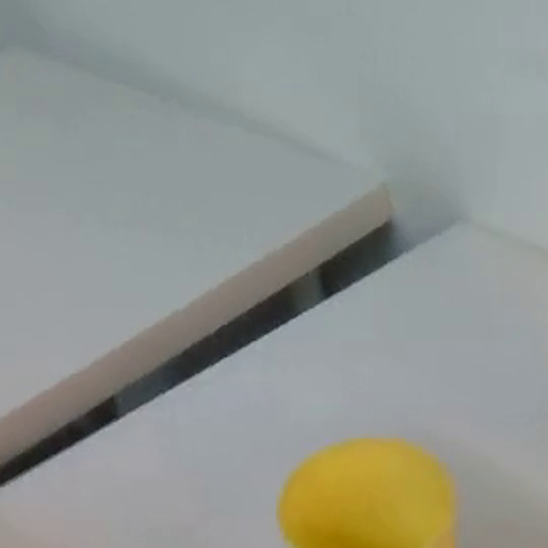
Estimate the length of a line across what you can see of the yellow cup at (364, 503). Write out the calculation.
Physical span ≈ 7.9 cm
Edge pixels: (279, 503), (455, 503)
Apparent span = 455 − 279 = 176 px
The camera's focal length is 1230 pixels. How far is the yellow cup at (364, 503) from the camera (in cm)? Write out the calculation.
Distance from the camera = focal length × physical span / apparent span = 1230 × 7.9 / 176 = 55.2 cm
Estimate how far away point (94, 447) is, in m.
0.741
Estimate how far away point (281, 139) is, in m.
1.051
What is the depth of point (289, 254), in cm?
92.8
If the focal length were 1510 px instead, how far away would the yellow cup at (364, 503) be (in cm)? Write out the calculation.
Distance from the camera = focal length × physical span / apparent span = 1510 × 7.9 / 176 = 67.8 cm
